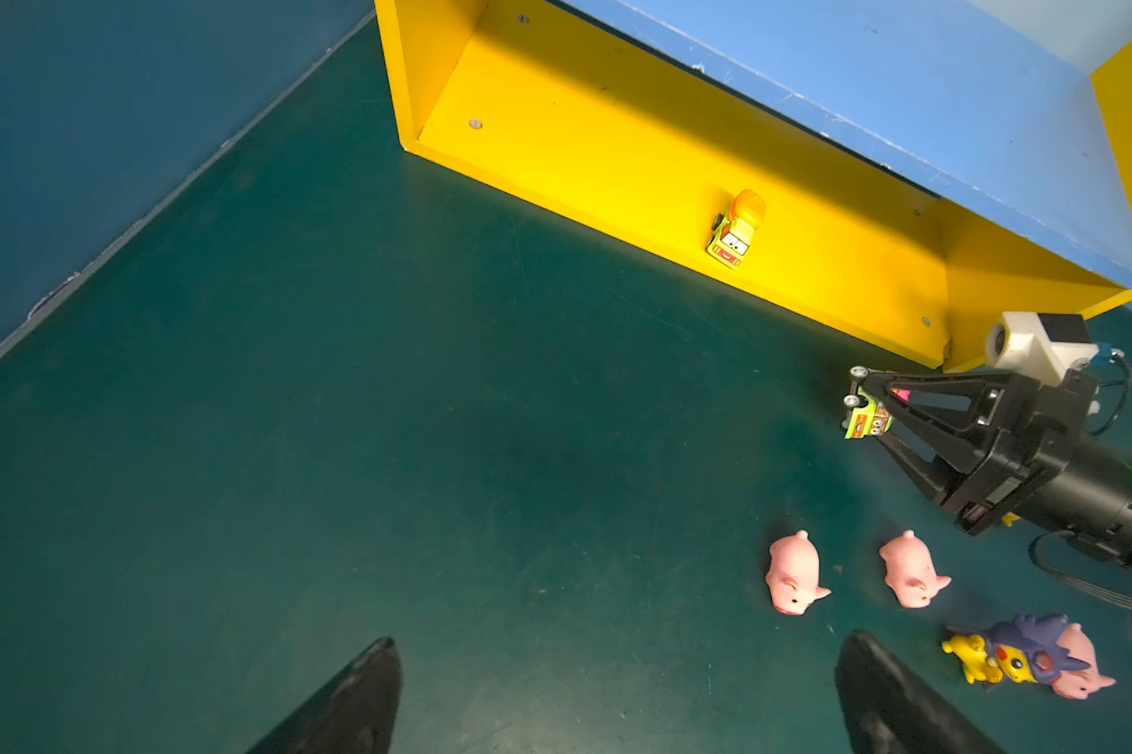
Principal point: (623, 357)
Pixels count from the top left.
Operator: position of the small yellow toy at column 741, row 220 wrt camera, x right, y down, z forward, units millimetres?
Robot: (92, -123, 329)
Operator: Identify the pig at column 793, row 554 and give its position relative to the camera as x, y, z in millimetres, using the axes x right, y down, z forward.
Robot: (113, 95, 283)
